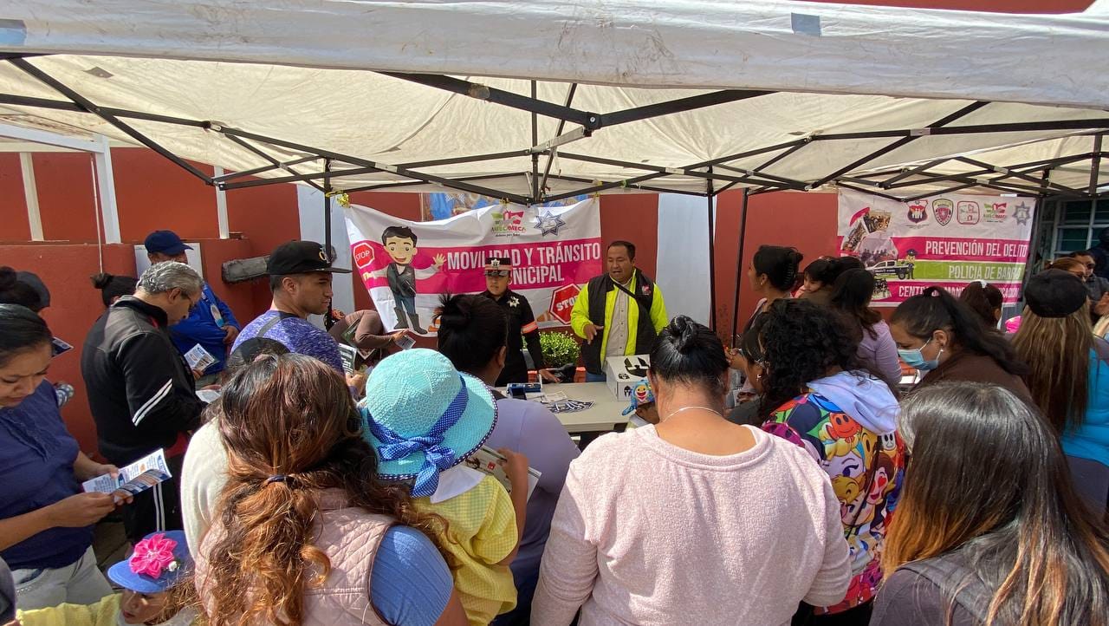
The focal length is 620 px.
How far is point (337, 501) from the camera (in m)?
1.072
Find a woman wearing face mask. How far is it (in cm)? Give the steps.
Pixel: (954, 343)
Edges: (894, 311), (1030, 396)
Apparent span = √((1030 − 894)² + (396 − 311)²) = 160 px
Physical span ≈ 51.9 cm
Depth = focal length × physical span ÷ apparent span = 620 × 51.9 ÷ 160 = 201.1 cm
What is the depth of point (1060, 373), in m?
2.039
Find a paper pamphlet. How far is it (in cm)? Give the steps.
Pixel: (132, 478)
Edges: (86, 491), (167, 466)
Apparent span = √((167 − 86)² + (491 − 466)²) = 85 px
Physical span ≈ 21.0 cm
Depth = focal length × physical span ÷ apparent span = 620 × 21.0 ÷ 85 = 153.2 cm
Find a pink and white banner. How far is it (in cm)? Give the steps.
Pixel: (466, 251)
Edges: (355, 264), (603, 251)
Apparent span = √((603 − 355)² + (264 − 251)²) = 248 px
Physical span ≈ 160.3 cm
Depth = focal length × physical span ÷ apparent span = 620 × 160.3 ÷ 248 = 400.8 cm
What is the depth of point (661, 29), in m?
1.283
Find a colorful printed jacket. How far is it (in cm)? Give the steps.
Pixel: (852, 479)
Edges: (810, 391), (880, 582)
Apparent span = √((880 − 810)² + (582 − 391)²) = 203 px
Physical span ≈ 49.0 cm
Depth = focal length × physical span ÷ apparent span = 620 × 49.0 ÷ 203 = 149.7 cm
